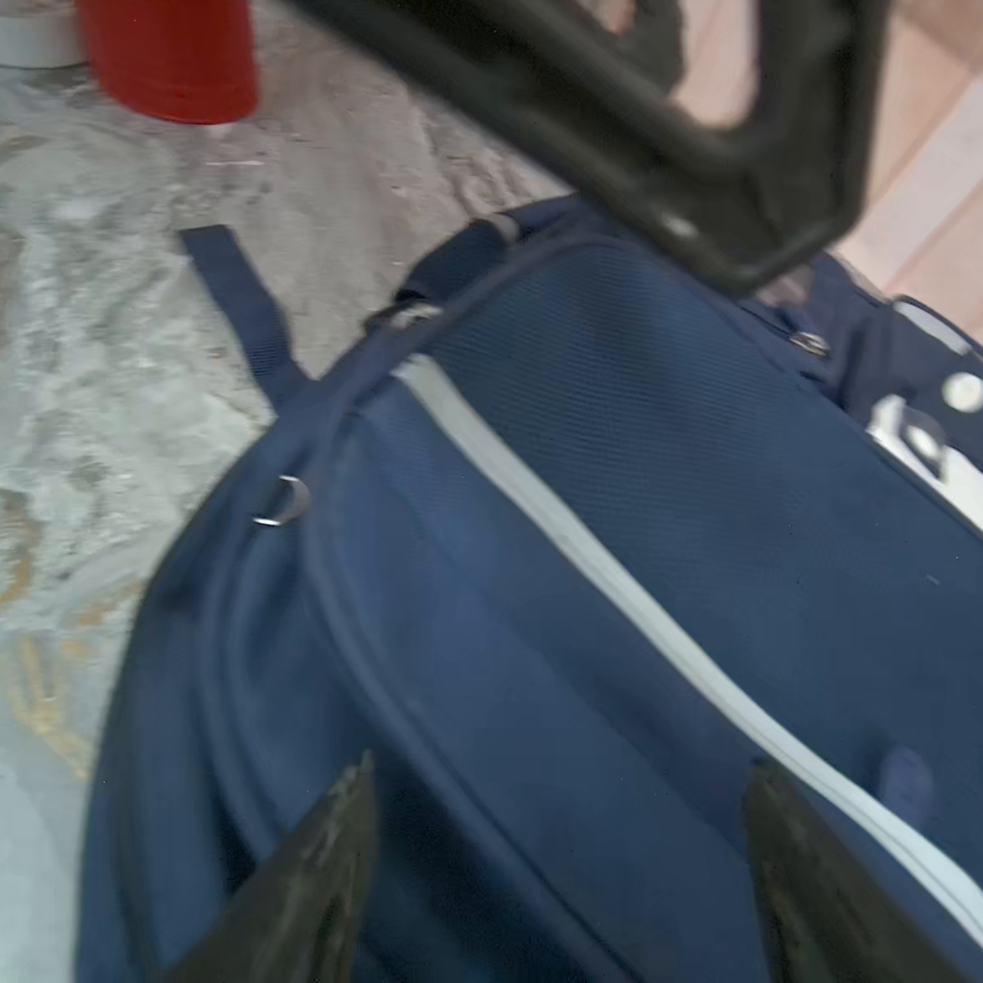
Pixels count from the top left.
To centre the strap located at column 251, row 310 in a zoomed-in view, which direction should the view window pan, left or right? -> Left
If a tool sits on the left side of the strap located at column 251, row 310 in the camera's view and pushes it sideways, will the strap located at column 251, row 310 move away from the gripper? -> No
